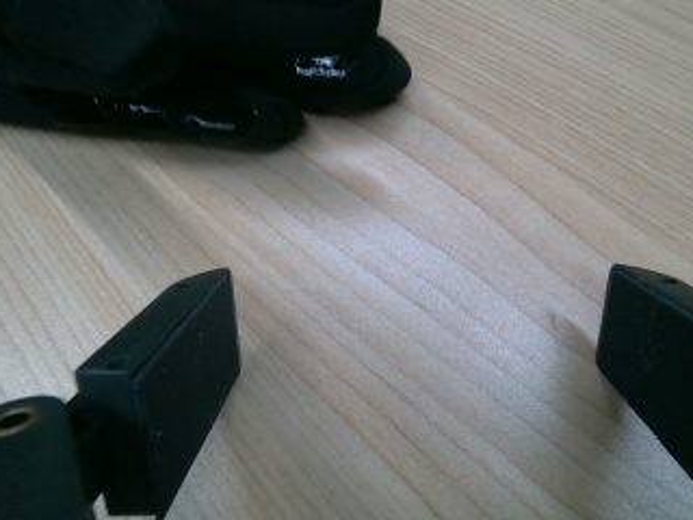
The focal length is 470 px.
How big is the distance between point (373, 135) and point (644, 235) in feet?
0.250

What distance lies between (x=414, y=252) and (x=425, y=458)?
1.85 inches

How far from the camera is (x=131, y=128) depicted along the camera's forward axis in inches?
5.29

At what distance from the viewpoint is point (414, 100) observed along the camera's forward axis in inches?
5.50

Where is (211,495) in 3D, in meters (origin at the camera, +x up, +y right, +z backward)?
(-0.045, -0.026, -0.092)

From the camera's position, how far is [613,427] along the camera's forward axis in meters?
0.093

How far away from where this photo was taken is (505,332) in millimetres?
104

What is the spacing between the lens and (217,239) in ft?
0.393

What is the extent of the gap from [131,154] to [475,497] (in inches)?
4.79

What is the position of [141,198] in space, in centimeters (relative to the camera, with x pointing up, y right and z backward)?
(1.6, -5.3, -12.7)

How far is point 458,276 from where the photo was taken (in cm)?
11.1

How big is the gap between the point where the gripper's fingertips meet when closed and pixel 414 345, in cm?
1.5

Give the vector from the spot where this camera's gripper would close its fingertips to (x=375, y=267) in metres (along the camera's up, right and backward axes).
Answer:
(0.005, -0.009, -0.002)

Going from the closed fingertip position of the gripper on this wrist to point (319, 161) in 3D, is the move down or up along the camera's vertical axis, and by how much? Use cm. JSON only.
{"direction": "up", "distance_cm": 3.4}

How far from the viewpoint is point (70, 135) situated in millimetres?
139

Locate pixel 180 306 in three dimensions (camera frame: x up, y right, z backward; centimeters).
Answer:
(-0.7, -2.6, -7.5)

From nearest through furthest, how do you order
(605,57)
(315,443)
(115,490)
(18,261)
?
(115,490) → (315,443) → (18,261) → (605,57)

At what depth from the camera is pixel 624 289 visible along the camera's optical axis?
7.7 centimetres

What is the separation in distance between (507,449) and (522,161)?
0.076m

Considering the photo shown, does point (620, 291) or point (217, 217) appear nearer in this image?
point (620, 291)

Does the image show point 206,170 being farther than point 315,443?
Yes

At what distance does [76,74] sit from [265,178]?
0.167ft

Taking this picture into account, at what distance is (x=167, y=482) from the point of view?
6.6 centimetres

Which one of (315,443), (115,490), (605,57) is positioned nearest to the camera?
(115,490)

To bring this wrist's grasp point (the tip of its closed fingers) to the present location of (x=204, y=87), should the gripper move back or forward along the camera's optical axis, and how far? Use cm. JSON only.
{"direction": "forward", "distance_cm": 1.9}

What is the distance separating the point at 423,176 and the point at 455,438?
2.63 inches

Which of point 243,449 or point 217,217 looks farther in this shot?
point 217,217
